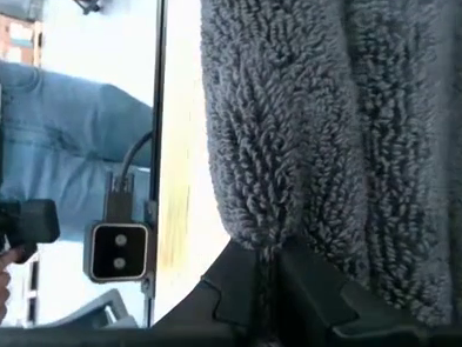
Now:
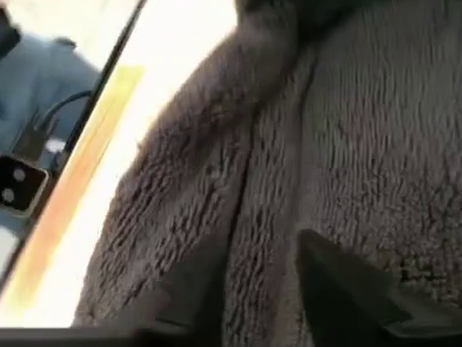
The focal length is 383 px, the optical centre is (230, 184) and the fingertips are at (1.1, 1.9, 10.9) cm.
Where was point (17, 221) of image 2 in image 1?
[138, 281]
